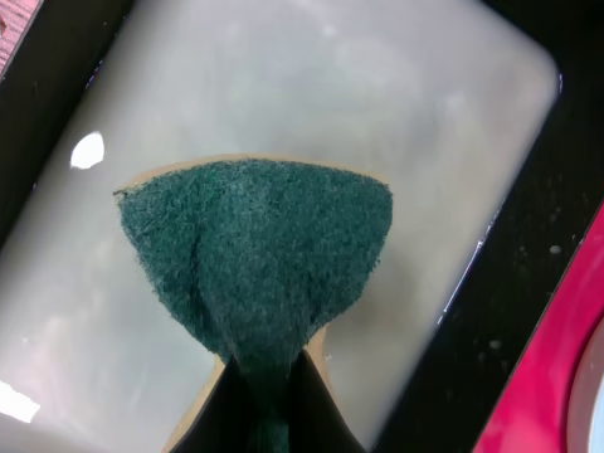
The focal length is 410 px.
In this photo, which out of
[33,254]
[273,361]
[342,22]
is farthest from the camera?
[342,22]

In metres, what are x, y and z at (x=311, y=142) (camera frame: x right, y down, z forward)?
(0.004, -0.034, 0.166)

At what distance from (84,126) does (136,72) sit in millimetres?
28

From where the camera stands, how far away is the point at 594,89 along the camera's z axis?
172 mm

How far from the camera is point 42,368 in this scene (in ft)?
0.48

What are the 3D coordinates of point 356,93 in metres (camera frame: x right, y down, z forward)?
(0.022, -0.054, 0.169)

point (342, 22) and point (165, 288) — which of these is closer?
point (165, 288)

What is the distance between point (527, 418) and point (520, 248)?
9.1 centimetres

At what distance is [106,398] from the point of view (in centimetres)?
15.4

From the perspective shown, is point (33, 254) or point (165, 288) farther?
point (33, 254)

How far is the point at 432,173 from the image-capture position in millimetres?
178

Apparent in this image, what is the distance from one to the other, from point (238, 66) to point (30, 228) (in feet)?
0.33

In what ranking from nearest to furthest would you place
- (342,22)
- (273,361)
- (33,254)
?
(273,361)
(33,254)
(342,22)

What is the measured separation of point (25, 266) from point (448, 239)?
0.559 ft

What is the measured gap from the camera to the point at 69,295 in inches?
5.85

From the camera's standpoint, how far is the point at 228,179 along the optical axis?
8.0 cm

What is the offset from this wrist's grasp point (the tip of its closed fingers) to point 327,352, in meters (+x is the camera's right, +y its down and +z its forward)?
(0.019, 0.019, 0.079)

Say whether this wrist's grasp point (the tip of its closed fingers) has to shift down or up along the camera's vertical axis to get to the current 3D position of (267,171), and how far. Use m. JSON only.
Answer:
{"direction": "up", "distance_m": 0.045}

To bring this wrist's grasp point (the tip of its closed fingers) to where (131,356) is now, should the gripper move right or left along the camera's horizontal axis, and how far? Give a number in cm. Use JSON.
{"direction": "left", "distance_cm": 5.9}

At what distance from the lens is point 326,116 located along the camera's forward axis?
0.17 meters

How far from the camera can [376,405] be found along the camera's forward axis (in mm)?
179

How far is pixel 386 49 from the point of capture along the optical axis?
0.559 feet

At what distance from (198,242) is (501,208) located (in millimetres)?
150

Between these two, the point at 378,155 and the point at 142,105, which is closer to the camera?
the point at 142,105

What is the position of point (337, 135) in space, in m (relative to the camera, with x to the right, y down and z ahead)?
(0.014, -0.037, 0.168)

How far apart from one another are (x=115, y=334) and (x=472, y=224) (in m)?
0.16

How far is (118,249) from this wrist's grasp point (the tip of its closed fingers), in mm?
88
